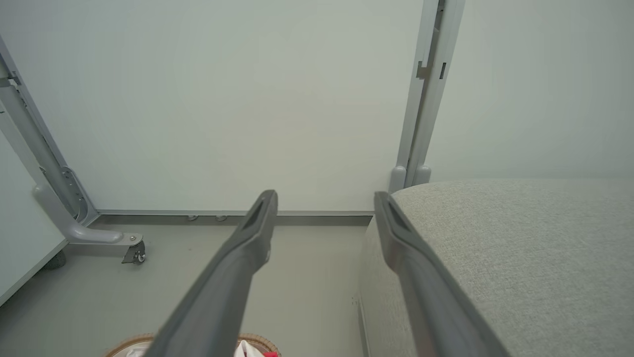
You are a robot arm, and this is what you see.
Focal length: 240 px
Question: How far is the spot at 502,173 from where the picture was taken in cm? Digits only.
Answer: 68

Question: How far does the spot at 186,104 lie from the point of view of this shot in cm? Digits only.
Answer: 59

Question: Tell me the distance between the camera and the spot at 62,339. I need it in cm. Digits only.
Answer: 50

